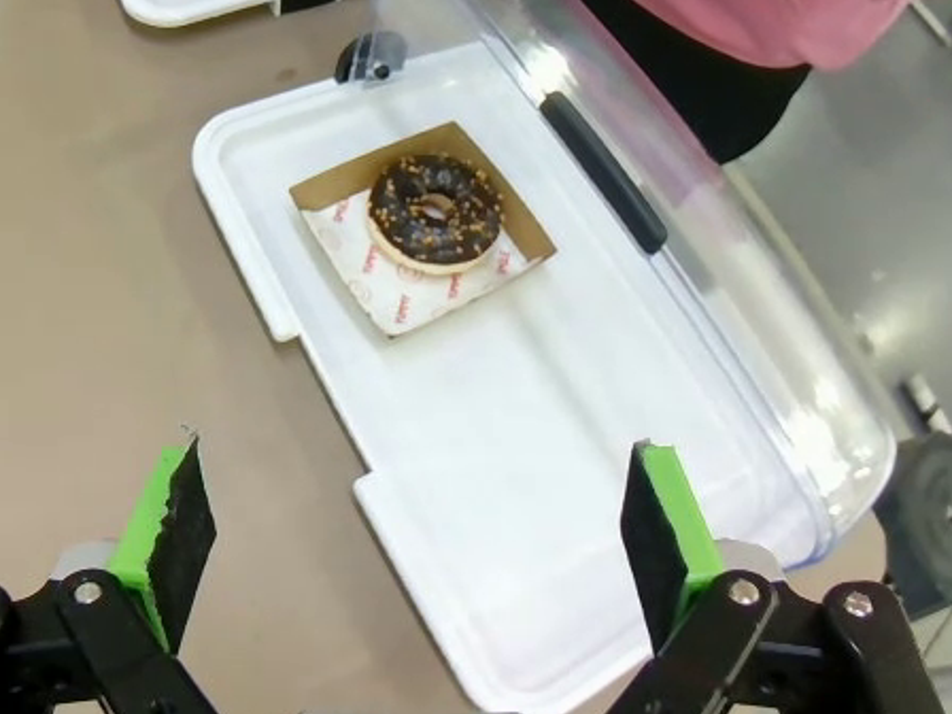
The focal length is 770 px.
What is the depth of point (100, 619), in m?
0.08
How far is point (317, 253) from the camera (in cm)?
51.9
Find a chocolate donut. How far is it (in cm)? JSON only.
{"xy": [434, 211], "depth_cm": 52.6}
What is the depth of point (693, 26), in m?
0.70
